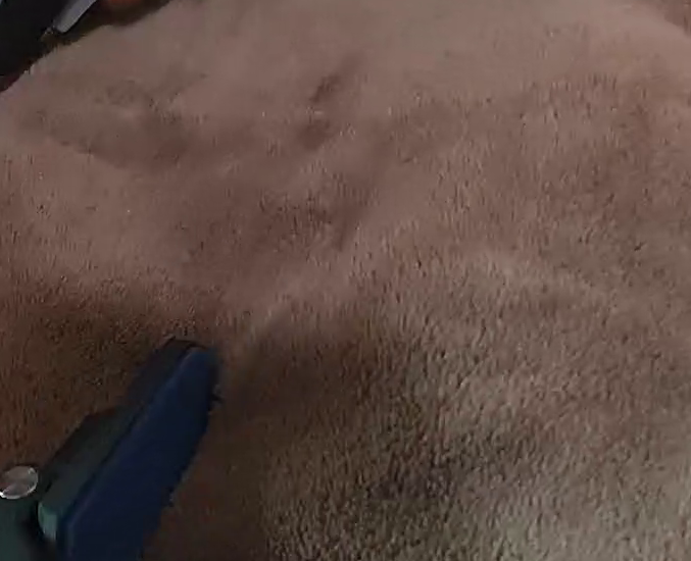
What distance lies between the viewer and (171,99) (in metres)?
0.148

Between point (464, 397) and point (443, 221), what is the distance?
3.3cm

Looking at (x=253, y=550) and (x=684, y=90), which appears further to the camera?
(x=684, y=90)

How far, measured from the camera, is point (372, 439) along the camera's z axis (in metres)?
0.099

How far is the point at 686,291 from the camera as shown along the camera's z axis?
0.102 metres

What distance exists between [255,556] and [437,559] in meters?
0.029

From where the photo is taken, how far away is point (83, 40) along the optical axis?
0.163 m

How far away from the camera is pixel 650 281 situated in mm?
103

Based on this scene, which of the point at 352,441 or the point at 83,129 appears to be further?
the point at 83,129

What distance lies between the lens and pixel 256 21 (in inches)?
6.33

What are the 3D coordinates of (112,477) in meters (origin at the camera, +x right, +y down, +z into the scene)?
(-0.034, 0.029, 0.083)

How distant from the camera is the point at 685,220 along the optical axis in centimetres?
10.7

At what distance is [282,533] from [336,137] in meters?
0.080

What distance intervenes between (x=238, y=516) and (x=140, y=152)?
0.083 metres

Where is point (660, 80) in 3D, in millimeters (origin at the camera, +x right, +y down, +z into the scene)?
(69, -43, 121)

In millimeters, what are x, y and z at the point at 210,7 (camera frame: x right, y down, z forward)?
(-41, -75, 167)

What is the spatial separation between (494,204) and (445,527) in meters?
0.058

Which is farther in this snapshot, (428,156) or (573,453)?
(428,156)

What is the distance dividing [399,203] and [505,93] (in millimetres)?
35

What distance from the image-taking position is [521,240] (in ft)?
0.356

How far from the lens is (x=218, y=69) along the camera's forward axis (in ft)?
0.498
